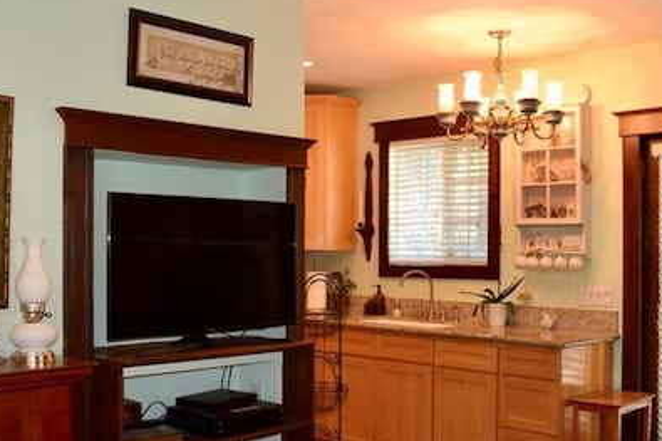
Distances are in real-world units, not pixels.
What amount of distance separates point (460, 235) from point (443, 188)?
357 millimetres

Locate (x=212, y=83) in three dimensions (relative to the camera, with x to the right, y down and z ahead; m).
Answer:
(-0.51, -0.59, 3.73)

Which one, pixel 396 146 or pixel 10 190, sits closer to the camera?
pixel 10 190

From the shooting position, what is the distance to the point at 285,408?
3.92 meters

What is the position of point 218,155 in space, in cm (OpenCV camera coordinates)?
(-47, -27, 362)

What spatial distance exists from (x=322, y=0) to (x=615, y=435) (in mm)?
2700

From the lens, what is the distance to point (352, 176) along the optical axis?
252 inches

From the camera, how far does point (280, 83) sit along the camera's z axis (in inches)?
158

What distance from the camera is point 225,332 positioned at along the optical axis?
3592 millimetres

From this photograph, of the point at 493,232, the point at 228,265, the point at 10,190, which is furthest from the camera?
the point at 493,232

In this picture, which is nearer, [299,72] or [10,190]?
[10,190]

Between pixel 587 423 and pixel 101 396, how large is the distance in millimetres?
2865

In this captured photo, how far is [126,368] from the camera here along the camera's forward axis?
323 cm

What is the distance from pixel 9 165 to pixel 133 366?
2.76ft

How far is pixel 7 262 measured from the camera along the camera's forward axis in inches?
120

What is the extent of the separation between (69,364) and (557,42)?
345 centimetres

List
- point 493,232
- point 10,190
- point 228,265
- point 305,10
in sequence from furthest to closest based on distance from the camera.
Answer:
1. point 493,232
2. point 305,10
3. point 228,265
4. point 10,190

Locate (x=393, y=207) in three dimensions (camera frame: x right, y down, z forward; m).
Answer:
(0.46, -0.10, 6.25)

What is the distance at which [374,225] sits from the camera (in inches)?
250

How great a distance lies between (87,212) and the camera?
10.5 feet

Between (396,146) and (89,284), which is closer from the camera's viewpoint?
(89,284)

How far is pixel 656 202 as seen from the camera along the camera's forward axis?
4989 mm

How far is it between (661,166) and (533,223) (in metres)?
0.84
